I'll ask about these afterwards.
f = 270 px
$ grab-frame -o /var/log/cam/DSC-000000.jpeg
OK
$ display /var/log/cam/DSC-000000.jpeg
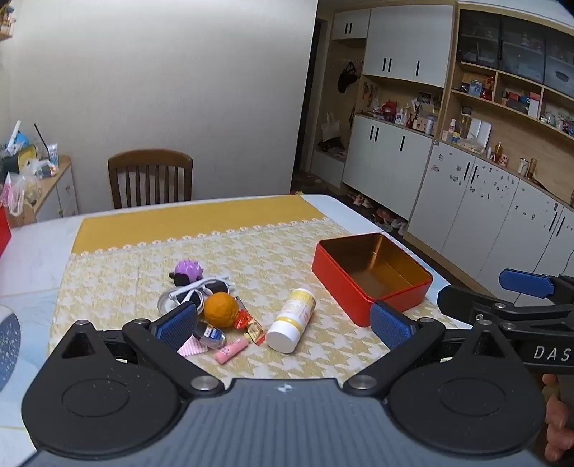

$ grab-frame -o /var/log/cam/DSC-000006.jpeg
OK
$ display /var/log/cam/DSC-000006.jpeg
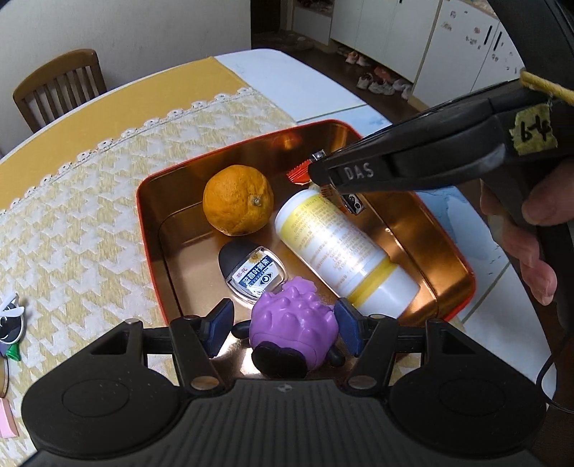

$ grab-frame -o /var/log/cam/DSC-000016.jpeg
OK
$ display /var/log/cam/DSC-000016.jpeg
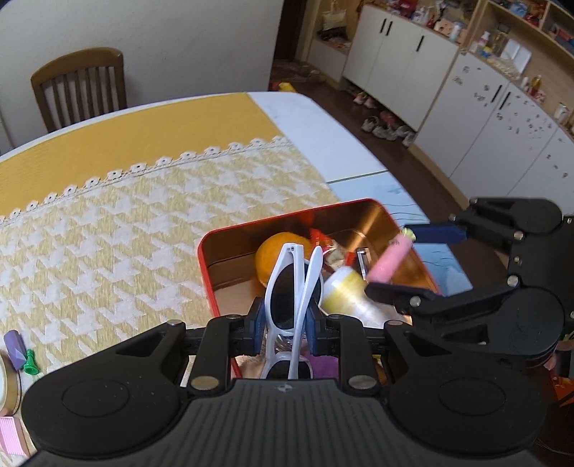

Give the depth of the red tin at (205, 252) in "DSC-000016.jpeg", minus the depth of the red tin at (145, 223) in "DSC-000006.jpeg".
4.1 cm
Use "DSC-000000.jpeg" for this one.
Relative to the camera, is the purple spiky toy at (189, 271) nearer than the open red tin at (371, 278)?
yep
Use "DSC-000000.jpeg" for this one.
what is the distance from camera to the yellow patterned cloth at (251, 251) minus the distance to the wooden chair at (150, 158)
-54.6 cm
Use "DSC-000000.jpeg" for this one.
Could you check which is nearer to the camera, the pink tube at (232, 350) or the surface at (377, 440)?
the surface at (377, 440)
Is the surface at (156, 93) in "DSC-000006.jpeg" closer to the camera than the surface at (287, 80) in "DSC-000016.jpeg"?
yep
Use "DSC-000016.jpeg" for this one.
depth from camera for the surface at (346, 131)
45.6 cm
